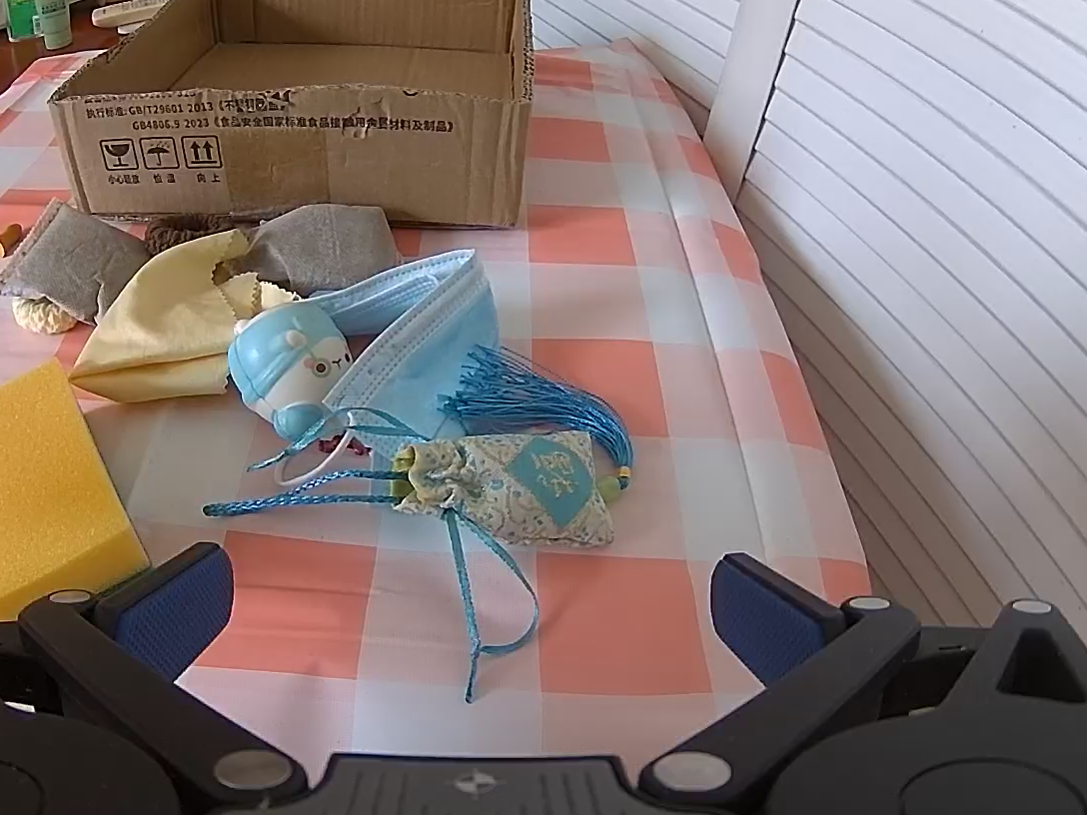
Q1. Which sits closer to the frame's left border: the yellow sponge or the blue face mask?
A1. the yellow sponge

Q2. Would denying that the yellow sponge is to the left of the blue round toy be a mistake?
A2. yes

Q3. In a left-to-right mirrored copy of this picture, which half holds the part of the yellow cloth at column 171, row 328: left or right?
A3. right

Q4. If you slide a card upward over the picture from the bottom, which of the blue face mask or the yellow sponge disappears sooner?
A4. the yellow sponge

